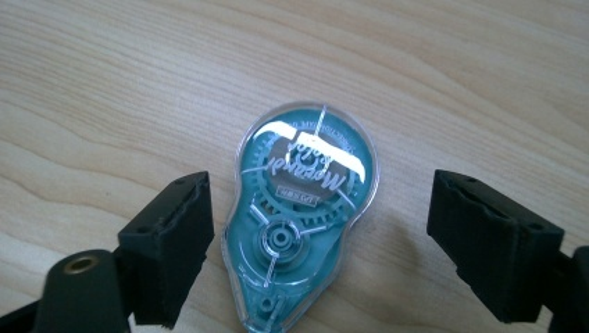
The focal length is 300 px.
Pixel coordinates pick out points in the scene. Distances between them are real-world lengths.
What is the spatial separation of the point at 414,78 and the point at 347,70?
0.031 m

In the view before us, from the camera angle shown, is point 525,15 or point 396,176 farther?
point 525,15

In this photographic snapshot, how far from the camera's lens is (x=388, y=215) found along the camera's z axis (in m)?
0.116

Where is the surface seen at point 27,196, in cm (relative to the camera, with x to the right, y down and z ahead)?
(-10.2, 1.2, 11.5)

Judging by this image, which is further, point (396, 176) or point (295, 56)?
point (295, 56)

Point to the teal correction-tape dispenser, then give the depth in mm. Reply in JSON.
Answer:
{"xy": [300, 215], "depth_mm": 105}

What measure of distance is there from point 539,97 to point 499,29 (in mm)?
41

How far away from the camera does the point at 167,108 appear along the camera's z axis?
131mm

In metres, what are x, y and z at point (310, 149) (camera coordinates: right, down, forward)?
(0.006, -0.006, 0.108)

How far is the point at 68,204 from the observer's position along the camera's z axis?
114mm

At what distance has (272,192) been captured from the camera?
106 millimetres

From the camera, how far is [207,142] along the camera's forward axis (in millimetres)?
126

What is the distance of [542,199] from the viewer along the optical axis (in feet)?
0.395

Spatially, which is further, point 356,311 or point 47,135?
point 47,135

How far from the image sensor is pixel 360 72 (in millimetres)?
141

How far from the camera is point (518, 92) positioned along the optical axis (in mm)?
139

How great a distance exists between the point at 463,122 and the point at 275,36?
9.6 cm

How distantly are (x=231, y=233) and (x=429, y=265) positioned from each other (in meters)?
0.073
